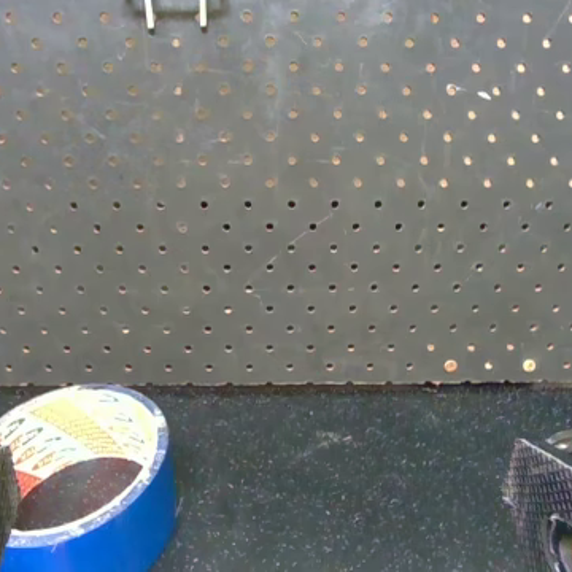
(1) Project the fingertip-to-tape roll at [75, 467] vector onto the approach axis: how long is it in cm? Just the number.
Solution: 12.1
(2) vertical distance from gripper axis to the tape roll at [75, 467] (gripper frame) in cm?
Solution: down by 13.8
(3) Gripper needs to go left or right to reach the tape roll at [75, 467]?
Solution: left
